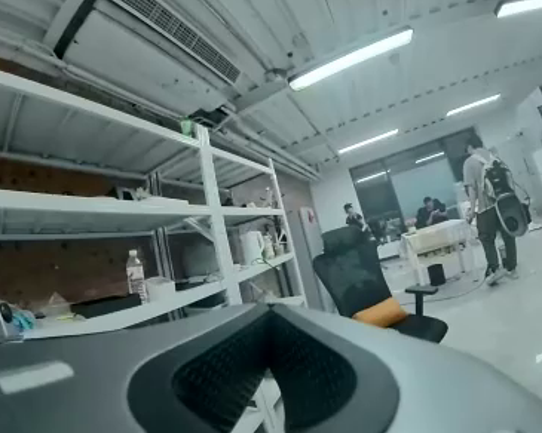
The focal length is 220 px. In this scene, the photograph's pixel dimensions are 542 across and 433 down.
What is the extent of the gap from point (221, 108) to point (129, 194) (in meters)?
1.506

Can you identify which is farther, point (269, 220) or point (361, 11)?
point (269, 220)

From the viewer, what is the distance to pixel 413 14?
4.587ft

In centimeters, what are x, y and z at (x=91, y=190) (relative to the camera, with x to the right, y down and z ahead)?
(-114.1, -14.3, 119.1)

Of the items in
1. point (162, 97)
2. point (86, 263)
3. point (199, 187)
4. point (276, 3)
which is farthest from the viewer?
point (199, 187)

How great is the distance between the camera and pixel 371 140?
3.768 meters

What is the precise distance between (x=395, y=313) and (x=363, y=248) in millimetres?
488

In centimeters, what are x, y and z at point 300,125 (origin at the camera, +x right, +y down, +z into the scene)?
(48.1, -146.7, 339.0)

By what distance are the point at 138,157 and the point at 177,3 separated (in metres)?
1.143

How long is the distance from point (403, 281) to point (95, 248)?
3749 millimetres

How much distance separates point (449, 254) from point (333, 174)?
9.552 ft

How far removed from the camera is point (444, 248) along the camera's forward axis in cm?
348.7

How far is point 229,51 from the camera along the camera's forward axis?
168.7 centimetres

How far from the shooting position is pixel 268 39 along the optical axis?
5.342 ft

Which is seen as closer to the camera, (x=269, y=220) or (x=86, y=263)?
(x=86, y=263)

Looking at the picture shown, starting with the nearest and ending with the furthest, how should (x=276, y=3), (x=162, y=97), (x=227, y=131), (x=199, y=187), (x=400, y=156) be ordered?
1. (x=276, y=3)
2. (x=162, y=97)
3. (x=199, y=187)
4. (x=227, y=131)
5. (x=400, y=156)

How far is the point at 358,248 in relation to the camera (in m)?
1.519

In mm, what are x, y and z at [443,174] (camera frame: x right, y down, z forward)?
(3531, -803, 3849)

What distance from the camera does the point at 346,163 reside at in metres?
4.819

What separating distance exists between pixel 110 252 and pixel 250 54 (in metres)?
2.014

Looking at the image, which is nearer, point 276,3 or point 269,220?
point 276,3

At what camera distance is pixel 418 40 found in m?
1.779

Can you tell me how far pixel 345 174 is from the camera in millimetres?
4819
